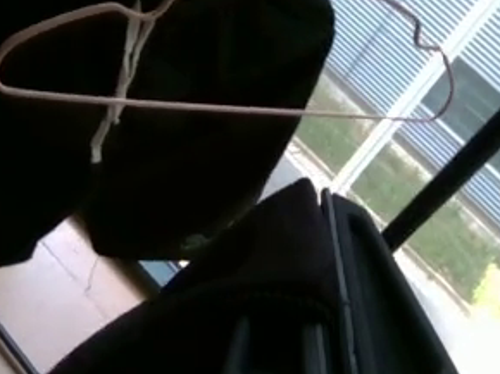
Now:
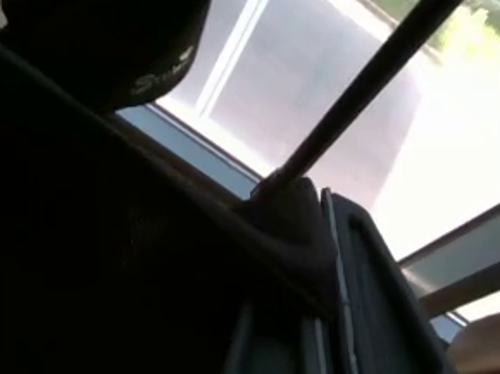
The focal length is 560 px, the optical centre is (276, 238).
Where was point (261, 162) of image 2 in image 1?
hidden
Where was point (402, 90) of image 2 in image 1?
hidden
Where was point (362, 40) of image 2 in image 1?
hidden
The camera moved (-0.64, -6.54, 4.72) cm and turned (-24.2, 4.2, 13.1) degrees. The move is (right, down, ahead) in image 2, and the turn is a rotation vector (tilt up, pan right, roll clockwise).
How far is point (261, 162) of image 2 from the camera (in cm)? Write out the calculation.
Match in image 1: hidden, so can't triangulate
Depth ≈ 131.6 cm
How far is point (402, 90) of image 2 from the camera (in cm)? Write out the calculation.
Match in image 1: hidden, so can't triangulate
Depth ≈ 103.1 cm
